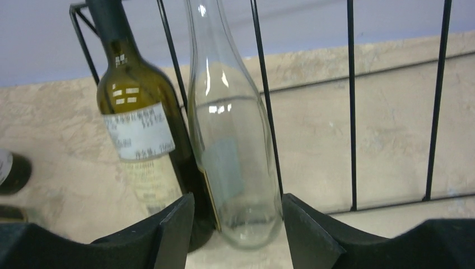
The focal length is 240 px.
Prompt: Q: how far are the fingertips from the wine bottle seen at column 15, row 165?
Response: 43.2cm

